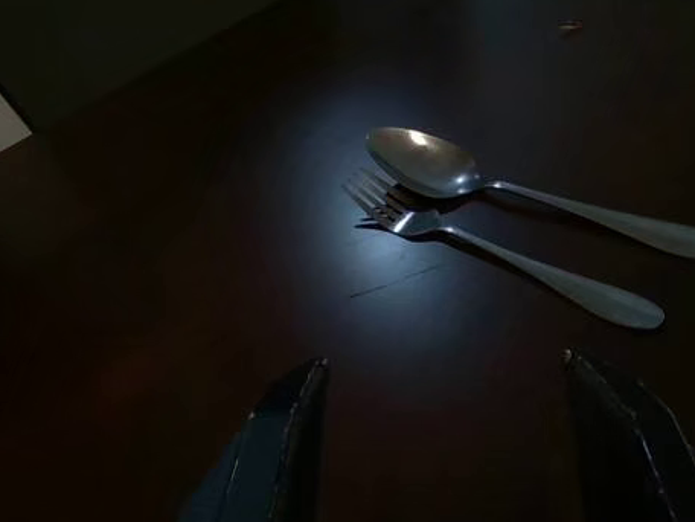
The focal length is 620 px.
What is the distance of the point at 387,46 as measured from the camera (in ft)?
1.50

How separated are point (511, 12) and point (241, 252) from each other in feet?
0.86

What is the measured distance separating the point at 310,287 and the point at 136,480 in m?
0.11

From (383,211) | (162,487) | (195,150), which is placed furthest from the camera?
(195,150)

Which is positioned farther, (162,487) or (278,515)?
(162,487)

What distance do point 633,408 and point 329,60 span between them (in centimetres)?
42.5

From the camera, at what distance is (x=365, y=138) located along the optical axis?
38.2 centimetres

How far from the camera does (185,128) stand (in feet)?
1.51

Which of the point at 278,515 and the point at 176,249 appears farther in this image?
the point at 176,249

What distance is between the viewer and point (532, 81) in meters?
0.37

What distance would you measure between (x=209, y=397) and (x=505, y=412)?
0.428 ft

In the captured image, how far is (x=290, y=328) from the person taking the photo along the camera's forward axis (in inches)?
11.39

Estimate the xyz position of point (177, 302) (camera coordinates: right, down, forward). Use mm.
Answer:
(-88, 22, 329)

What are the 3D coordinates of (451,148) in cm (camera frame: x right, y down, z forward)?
(5.5, -5.9, 33.1)

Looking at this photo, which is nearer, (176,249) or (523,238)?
(523,238)

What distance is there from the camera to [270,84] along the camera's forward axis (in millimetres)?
468

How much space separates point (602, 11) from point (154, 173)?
12.39 inches

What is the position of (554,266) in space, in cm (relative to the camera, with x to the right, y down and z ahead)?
(9.0, 0.2, 26.6)

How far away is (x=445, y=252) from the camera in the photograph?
0.29m

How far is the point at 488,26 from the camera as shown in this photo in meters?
0.43

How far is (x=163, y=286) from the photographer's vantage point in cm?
34.1

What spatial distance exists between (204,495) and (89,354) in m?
0.27

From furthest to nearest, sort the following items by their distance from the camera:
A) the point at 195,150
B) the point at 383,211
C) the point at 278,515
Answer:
the point at 195,150 → the point at 383,211 → the point at 278,515
